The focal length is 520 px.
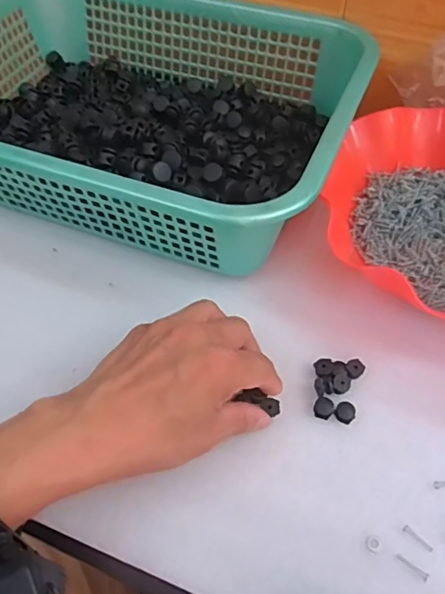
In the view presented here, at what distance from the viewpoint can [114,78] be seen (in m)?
0.58

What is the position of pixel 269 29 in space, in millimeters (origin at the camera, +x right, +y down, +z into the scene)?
(47, -266, 523)

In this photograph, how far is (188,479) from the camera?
13.11 inches

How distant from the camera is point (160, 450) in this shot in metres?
0.28

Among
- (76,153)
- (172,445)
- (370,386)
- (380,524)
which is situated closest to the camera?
(172,445)

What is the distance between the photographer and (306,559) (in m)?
0.31

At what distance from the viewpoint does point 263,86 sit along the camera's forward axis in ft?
1.83

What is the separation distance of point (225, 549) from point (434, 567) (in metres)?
0.12

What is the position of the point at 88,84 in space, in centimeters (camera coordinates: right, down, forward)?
(-14.8, -23.3, 57.6)

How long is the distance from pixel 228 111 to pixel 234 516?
37.6 cm

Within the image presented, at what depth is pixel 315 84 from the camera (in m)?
0.53

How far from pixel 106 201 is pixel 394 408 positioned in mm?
259

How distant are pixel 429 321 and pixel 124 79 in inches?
15.83

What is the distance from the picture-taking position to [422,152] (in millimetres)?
477

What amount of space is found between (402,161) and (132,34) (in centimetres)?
33.2

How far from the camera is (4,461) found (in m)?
0.26

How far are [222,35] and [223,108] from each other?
85mm

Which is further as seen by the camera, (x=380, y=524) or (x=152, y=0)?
(x=152, y=0)

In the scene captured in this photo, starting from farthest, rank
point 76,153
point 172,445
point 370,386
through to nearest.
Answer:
point 76,153 > point 370,386 > point 172,445

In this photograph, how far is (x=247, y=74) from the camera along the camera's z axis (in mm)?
557

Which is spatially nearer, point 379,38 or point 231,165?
point 231,165

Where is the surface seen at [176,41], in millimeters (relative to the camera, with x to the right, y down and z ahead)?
(-50, -277, 571)
